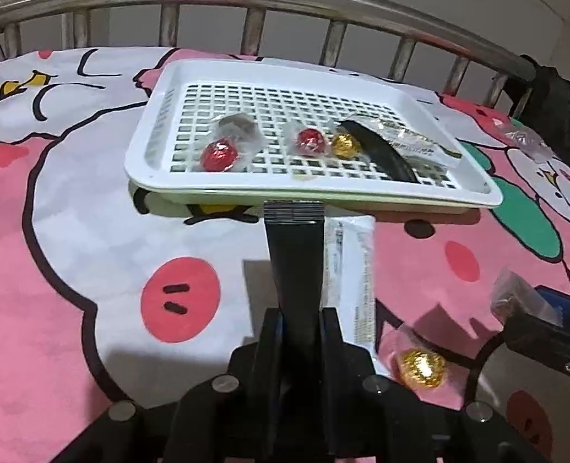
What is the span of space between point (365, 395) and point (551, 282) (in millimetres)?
292

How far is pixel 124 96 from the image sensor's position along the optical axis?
1.086ft

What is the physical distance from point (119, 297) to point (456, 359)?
20.2cm

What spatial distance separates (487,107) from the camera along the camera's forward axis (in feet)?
2.127

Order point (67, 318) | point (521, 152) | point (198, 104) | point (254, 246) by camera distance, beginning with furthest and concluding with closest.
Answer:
point (521, 152), point (198, 104), point (254, 246), point (67, 318)

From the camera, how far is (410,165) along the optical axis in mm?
281

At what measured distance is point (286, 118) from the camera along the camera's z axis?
0.331 metres

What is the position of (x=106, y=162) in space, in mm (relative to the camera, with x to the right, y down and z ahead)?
(-143, -55, 242)

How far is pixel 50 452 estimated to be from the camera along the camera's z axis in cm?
10.0

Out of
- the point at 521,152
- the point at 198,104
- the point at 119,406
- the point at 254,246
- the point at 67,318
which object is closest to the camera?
the point at 119,406

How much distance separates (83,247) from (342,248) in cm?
16.5

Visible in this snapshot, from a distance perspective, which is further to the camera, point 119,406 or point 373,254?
point 373,254

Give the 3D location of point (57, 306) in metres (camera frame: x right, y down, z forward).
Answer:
(-0.126, 0.041, 0.154)

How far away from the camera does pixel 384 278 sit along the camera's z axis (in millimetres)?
217

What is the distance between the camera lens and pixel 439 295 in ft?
0.704

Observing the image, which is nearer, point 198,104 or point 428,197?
point 428,197

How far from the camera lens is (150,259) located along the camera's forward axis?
19.2 cm

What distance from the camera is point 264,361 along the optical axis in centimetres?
9.0

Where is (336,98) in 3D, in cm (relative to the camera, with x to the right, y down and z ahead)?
(6.4, -16.9, 40.3)

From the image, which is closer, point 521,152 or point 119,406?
point 119,406

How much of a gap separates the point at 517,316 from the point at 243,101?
1.057 feet
